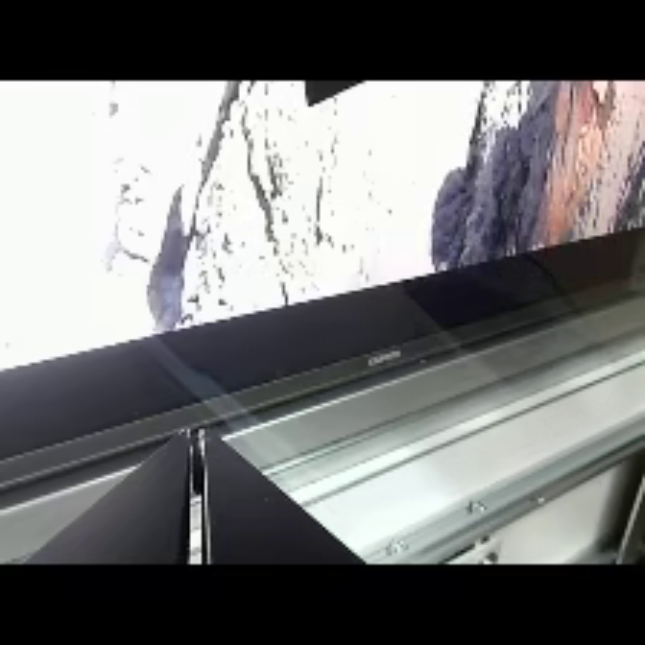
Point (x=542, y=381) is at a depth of 0.357 metres.
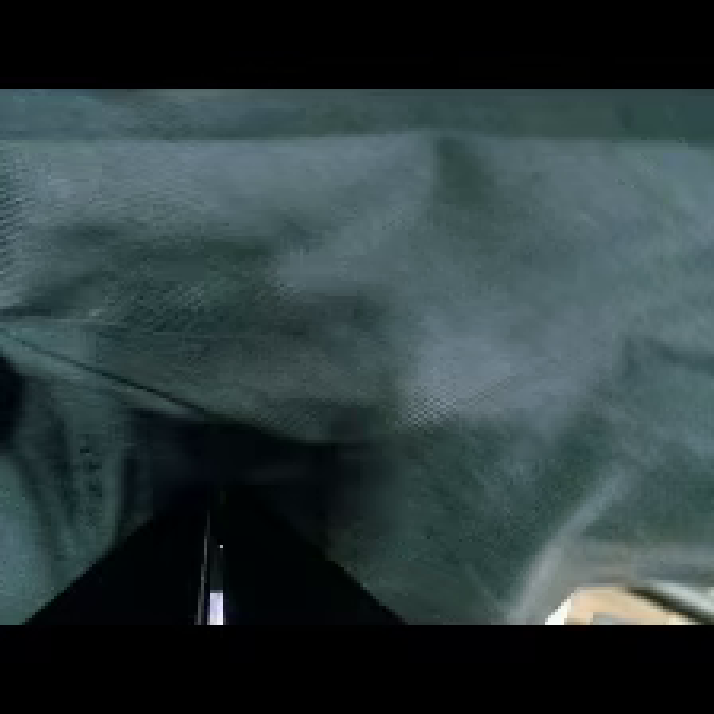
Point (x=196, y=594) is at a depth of 0.125 metres.
